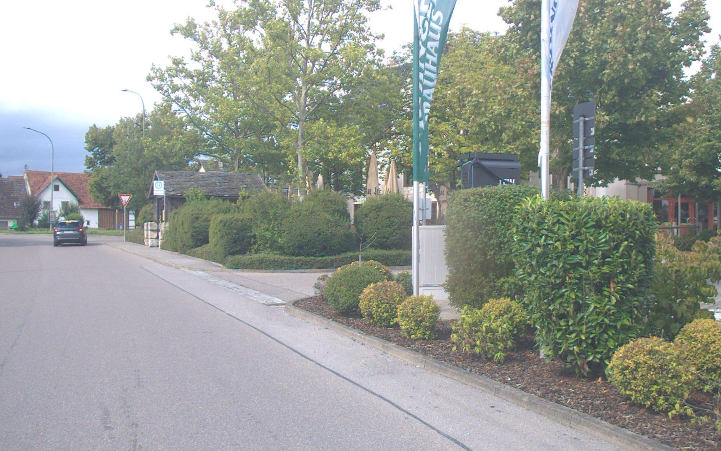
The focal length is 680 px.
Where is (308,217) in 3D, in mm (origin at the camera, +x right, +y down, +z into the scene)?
(-1580, -242, 20857)

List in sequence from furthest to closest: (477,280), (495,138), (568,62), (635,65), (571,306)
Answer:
(495,138) > (568,62) > (635,65) > (477,280) > (571,306)

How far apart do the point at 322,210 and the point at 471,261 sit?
13.0 m

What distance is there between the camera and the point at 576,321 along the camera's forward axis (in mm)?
5728

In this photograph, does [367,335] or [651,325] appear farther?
[367,335]

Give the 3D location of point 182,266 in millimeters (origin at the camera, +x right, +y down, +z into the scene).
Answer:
(-5941, 1283, 22866)

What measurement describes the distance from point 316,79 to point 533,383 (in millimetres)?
24542

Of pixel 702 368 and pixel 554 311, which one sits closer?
pixel 702 368

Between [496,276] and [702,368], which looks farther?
[496,276]

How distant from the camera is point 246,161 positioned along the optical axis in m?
45.4

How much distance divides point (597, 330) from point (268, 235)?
16111 millimetres

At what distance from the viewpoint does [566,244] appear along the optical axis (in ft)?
18.7

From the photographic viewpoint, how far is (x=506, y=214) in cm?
810

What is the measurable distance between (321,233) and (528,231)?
1509 centimetres

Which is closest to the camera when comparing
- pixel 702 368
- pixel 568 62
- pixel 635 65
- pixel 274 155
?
pixel 702 368

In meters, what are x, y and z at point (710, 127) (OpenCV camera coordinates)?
(13.49, -3.59, 25.89)

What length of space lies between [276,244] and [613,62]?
1186 cm

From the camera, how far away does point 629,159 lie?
13778mm

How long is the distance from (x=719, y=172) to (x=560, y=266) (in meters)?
24.7

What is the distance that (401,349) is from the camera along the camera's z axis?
789cm

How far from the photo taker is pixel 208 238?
2642 centimetres

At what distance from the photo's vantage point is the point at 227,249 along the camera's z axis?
21575mm

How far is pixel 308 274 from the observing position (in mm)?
19987
